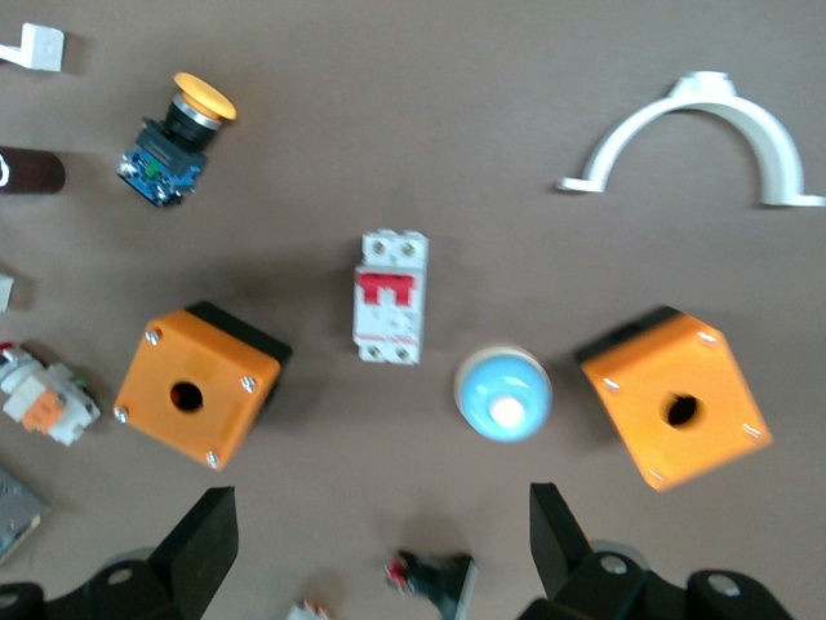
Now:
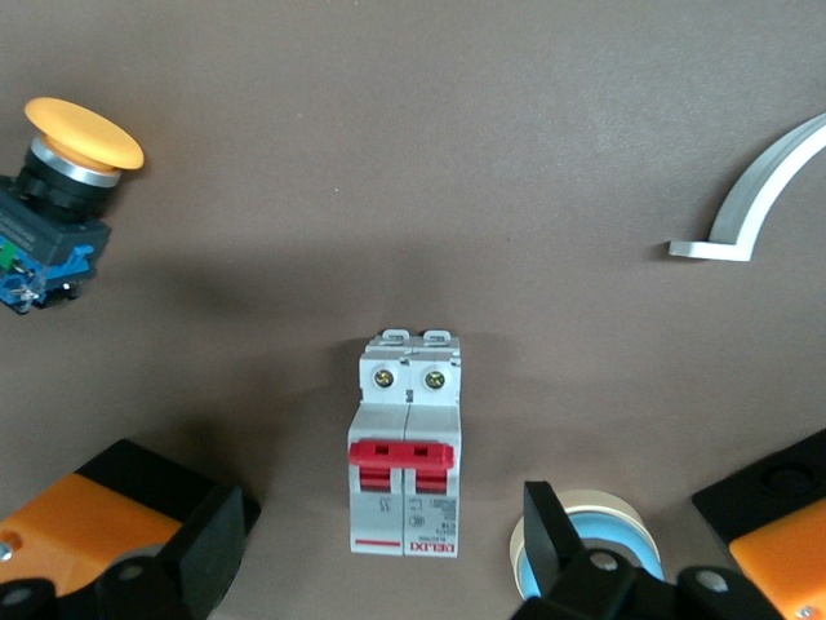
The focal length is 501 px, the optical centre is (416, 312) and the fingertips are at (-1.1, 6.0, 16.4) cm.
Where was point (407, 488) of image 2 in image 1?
[389, 303]
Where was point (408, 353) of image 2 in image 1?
[394, 237]
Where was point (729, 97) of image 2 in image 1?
[596, 93]
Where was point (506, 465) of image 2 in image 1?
[453, 325]
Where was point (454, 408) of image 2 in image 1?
[420, 268]
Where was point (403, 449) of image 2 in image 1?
[387, 277]
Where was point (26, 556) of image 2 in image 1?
[165, 341]
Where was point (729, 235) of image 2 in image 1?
[592, 176]
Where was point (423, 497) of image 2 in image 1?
[399, 310]
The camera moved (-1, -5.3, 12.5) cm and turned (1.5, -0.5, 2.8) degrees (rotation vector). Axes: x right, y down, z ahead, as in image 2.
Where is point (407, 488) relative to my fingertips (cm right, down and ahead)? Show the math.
Same point in image 1: (389, 303)
Lens distortion: small
Without the rotation = (389, 303) rotated by (-1.5, 0.5, -2.8) degrees = (393, 317)
Disparity in y = 317 - 488 = -171 px
Pixels from centre = 317 - 312 = 5 px
Depth = (focal length × move down - pixels from centre × move ahead) / disparity = (501 × (-5.3) - 5 × 12.5) / (-171) = (-2655.3 - 62.5) / (-171) = -2717.8 / (-171) = 15.9 cm
Right of the camera = (x - centre x) × depth / focal length = (407 - 416) × 15.9 / 501 = -0.3 cm
Down from the camera = (y - centre y) × depth / focal length = (488 - 312) × 15.9 / 501 = 5.6 cm
From the fingertips = (right, down, depth) - fingertips = (-0.3, 5.6, 15.9) - (-1.1, 6.0, 16.4) = (0.8, -0.4, -0.5) cm
Between the fingers? yes
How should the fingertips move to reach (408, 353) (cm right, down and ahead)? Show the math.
Same point in image 1: (394, 237)
Lens distortion: small
Without the rotation = (394, 237) rotated by (-1.5, 0.5, -2.8) degrees = (395, 251)
Disparity in y = 251 - 353 = -102 px
Pixels from centre = 251 - 312 = -61 px
Depth = (focal length × move down - pixels from centre × move ahead) / disparity = (501 × (-5.3) - (-61) × 12.5) / (-102) = (-2655.3 - (-762.5)) / (-102) = -1892.8 / (-102) = 18.6 cm
Right of the camera = (x - centre x) × depth / focal length = (408 - 416) × 18.6 / 501 = -0.3 cm
Down from the camera = (y - centre y) × depth / focal length = (353 - 312) × 18.6 / 501 = 1.5 cm
From the fingertips = (right, down, depth) - fingertips = (-0.3, 1.5, 18.6) - (-1.1, 6.0, 16.4) = (0.8, -4.5, 2.2) cm
Between the fingers? no
